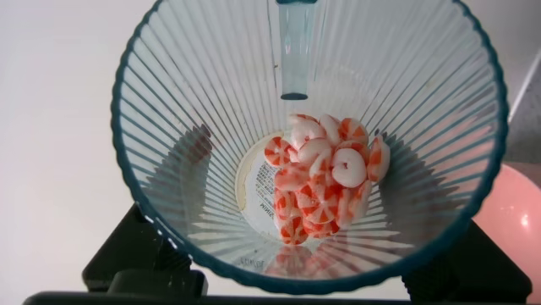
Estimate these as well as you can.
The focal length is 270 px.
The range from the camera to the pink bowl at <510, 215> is 288 millimeters.
